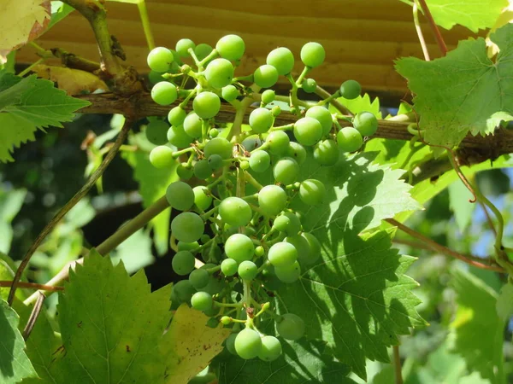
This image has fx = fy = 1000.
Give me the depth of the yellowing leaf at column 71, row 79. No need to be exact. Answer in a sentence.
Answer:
The camera sees the yellowing leaf at column 71, row 79 at a depth of 44 centimeters.
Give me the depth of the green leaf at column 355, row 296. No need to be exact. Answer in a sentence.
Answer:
The camera sees the green leaf at column 355, row 296 at a depth of 41 centimeters.
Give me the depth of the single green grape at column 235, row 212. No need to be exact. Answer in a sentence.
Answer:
The camera sees the single green grape at column 235, row 212 at a depth of 36 centimeters.
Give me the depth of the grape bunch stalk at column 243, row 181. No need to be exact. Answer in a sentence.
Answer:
The camera sees the grape bunch stalk at column 243, row 181 at a depth of 39 centimeters.
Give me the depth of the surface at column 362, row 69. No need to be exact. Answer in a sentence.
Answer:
The camera sees the surface at column 362, row 69 at a depth of 53 centimeters.
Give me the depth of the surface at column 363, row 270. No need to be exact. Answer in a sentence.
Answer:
The camera sees the surface at column 363, row 270 at a depth of 41 centimeters.
